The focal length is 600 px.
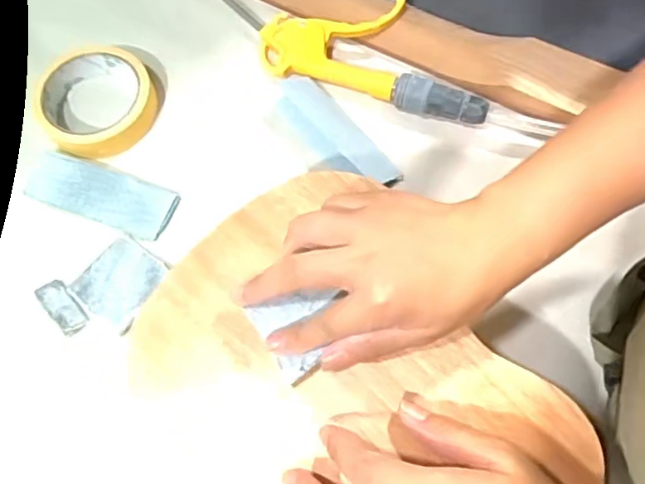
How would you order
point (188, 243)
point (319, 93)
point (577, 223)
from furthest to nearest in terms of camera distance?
point (319, 93) > point (188, 243) > point (577, 223)

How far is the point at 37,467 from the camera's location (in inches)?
15.23

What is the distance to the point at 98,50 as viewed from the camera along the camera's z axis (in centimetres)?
49.1

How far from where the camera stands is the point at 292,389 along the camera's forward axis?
0.333m

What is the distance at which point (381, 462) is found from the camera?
28.4cm

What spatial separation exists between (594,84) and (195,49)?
331 millimetres

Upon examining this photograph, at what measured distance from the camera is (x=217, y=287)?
0.356 m

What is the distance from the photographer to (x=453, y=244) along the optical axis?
30.0cm

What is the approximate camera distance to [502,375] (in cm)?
34.0

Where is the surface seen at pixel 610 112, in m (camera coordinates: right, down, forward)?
(0.147, -0.066, 0.303)

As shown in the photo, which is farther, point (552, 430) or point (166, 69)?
point (166, 69)

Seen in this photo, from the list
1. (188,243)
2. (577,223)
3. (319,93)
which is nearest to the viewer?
(577,223)

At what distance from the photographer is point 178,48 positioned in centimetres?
52.3

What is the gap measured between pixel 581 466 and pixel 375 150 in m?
0.260

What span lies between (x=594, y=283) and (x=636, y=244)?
0.141 feet

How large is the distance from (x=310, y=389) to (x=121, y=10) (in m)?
0.392

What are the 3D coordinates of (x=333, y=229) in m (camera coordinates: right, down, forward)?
(0.006, -0.007, 0.315)

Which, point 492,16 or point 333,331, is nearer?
point 333,331

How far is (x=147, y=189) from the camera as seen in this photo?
0.461 metres

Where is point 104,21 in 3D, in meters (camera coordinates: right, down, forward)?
(-0.193, -0.195, 0.527)

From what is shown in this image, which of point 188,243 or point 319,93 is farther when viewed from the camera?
point 319,93

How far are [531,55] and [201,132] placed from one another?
27.4 centimetres

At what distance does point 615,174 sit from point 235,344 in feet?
0.731
